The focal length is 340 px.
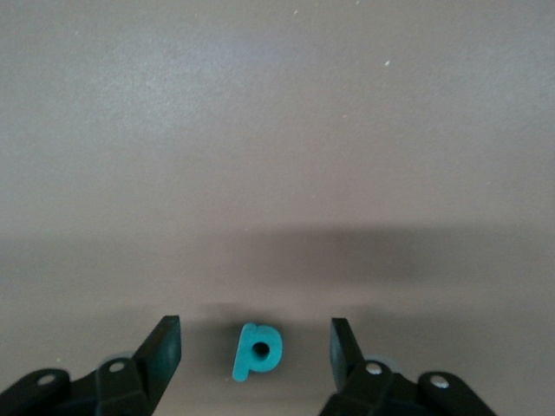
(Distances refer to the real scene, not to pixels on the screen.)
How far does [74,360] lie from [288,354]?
0.126 meters

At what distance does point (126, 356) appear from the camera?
0.194 m

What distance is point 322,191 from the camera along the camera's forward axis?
18.1 centimetres

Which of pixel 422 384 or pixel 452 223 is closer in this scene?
pixel 422 384

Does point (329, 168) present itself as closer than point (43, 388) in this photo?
No

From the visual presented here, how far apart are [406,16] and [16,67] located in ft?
0.673

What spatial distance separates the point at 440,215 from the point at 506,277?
0.053m

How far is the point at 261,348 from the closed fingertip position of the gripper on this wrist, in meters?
0.033

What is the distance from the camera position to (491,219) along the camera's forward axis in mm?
182

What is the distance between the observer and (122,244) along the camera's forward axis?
18.7 centimetres

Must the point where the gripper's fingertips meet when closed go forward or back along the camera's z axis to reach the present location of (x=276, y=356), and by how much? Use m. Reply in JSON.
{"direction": "forward", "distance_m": 0.020}

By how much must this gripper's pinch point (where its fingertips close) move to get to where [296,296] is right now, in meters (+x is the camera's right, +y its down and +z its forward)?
(0.020, -0.011, 0.025)

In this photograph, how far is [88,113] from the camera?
0.585 ft

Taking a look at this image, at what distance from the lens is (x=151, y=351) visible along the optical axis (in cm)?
12.2

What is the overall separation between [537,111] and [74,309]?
0.909 feet

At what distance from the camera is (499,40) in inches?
6.73

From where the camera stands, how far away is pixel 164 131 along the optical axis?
17.9cm

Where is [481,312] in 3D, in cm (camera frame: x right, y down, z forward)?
(11.5, 5.9, 18.9)

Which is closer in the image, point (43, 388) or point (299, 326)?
point (43, 388)

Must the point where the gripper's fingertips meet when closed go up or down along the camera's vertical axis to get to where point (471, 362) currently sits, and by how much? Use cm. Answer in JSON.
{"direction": "down", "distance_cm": 2.9}

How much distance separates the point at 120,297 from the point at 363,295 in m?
0.138

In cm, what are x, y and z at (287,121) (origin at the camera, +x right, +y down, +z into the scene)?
(0.4, -4.6, 17.7)

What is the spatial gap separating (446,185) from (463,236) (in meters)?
0.030

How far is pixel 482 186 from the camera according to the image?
0.180m

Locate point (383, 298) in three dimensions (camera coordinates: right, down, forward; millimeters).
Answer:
(58, 50, 188)
